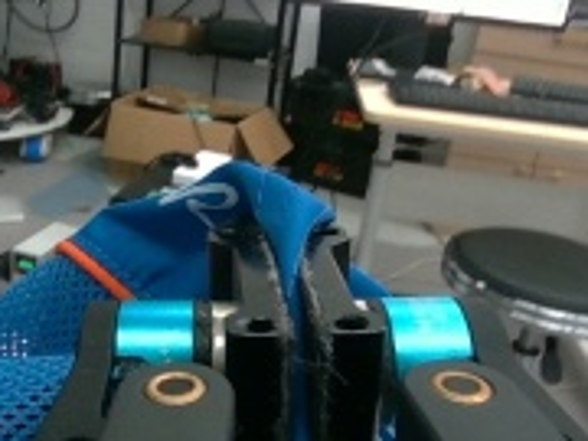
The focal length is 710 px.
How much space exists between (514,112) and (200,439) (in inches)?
58.77

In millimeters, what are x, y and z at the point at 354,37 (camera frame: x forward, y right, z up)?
(2967, 235, 745)

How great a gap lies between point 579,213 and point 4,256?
4.954 feet

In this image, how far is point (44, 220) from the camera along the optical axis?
2281mm

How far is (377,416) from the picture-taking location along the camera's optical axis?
86mm

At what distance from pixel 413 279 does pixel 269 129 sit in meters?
0.934

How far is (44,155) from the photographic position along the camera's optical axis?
2.884m

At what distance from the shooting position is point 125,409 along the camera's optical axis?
6.4 cm

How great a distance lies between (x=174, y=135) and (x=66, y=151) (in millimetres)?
691

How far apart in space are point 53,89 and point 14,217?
1.038m

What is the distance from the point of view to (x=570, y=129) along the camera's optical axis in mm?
1459

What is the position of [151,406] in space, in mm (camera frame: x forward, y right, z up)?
(65, -13, -17)

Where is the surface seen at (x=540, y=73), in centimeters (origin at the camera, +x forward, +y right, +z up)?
(244.2, 79.0, 47.7)

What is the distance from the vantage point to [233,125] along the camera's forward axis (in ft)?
8.545

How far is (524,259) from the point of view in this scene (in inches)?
47.34

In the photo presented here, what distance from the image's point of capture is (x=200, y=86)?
3.347 meters

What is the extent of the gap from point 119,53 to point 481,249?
232.9cm

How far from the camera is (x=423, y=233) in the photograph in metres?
2.706
